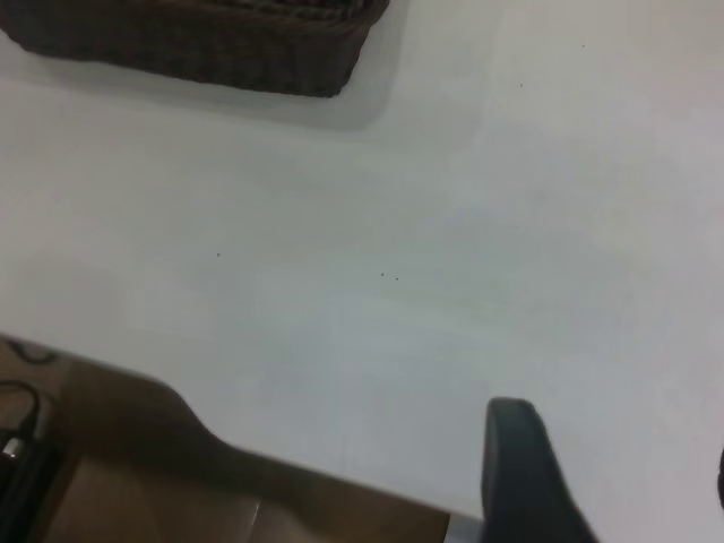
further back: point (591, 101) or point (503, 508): point (591, 101)
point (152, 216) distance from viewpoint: 49.8cm
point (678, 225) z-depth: 50.7cm
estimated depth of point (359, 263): 48.8cm
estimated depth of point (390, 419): 44.8cm
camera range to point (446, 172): 51.8cm
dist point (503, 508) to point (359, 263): 40.0cm
